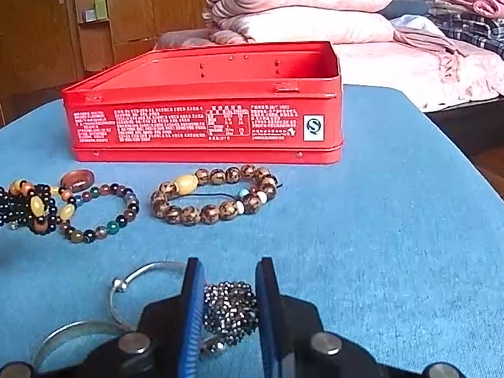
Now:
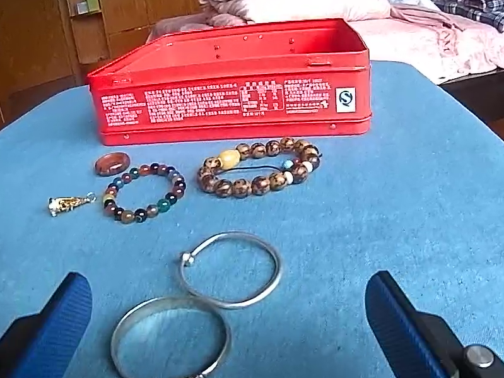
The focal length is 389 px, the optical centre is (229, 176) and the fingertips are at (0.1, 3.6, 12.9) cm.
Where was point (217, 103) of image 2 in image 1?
[183, 125]
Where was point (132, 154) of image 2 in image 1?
[98, 172]
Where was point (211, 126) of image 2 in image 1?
[178, 148]
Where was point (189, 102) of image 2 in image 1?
[156, 123]
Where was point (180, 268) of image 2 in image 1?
[110, 294]
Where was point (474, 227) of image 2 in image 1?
[429, 272]
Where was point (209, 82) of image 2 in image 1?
[177, 104]
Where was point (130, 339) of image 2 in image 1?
[53, 358]
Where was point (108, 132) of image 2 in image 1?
[79, 148]
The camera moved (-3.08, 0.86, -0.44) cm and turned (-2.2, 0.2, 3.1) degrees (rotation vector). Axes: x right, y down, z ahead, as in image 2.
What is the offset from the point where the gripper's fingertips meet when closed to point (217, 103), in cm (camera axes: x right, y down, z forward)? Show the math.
In image 1: (183, 125)
Lens distortion: small
Corrected for the turn = (183, 125) rotated by (2.2, -0.2, -3.1) degrees = (178, 112)
Parallax in x = 178 - 217 = -39 px
Pixels from centre = 178 - 229 = -51 px
Depth = (focal length * move right - pixels from centre * move ahead) / parallax = (389 * (-3.08) - (-51) * (-0.44)) / (-39) = (-1198.12 - 22.44) / (-39) = -1220.56 / (-39) = 31.3 cm
Right of the camera = (x - centre x) * depth / focal length = (217 - 229) * 31.3 / 389 = -1.0 cm
Down from the camera = (y - centre y) * depth / focal length = (103 - 176) * 31.3 / 389 = -5.9 cm
Offset = (right, down, depth) - fingertips = (-1.0, -5.9, 31.3) - (0.1, 3.6, 12.9) = (-1.1, -9.5, 18.4) cm
Would the fingertips close on that exact spot? no
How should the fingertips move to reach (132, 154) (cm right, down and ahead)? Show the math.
In image 1: (98, 172)
Lens distortion: too large to triangulate
Estimated depth: about 32.4 cm
Right of the camera = (x - centre x) * depth / focal length = (132 - 229) * 32.4 / 389 = -8.1 cm
Down from the camera = (y - centre y) * depth / focal length = (154 - 176) * 32.4 / 389 = -1.8 cm
Offset = (right, down, depth) - fingertips = (-8.1, -1.8, 32.4) - (0.1, 3.6, 12.9) = (-8.2, -5.4, 19.5) cm
Would the fingertips close on that exact spot? no
